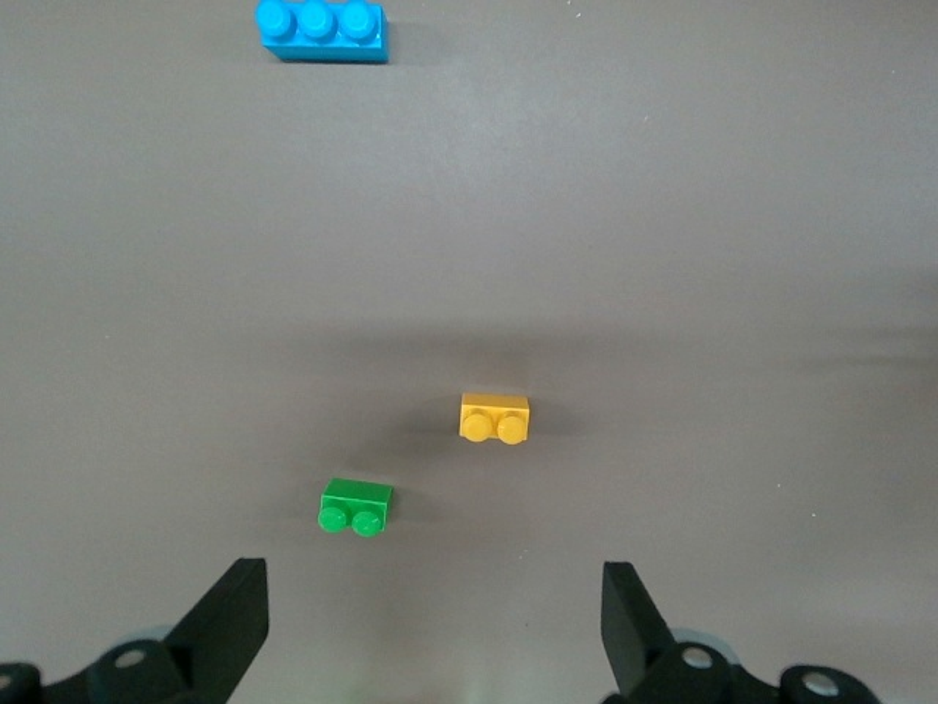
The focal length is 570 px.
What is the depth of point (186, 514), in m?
0.583
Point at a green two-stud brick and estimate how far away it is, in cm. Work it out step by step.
Location: (359, 505)
Opposite edges: (321, 503), (387, 512)
Apparent size = √((387 - 321)² + (512 - 503)²) = 67 px
Actual size ≈ 6.2 cm
Depth = focal length × actual size / apparent size = 570 × 6.2 / 67 = 52.7 cm
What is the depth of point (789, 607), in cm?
61.5
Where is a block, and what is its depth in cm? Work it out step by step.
Location: (314, 30)
Opposite edges: (260, 31), (387, 31)
Apparent size = 387 - 260 = 127 px
Actual size ≈ 9.8 cm
Depth = focal length × actual size / apparent size = 570 × 9.8 / 127 = 44.0 cm
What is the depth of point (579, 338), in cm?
54.1
